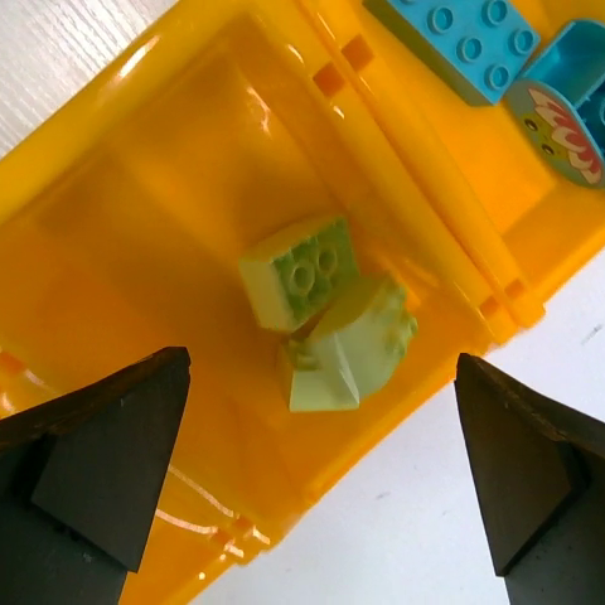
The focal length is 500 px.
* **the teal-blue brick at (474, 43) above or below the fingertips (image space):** above
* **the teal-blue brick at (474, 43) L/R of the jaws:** right
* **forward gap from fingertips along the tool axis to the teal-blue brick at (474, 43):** 11.5 centimeters
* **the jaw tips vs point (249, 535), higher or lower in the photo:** higher
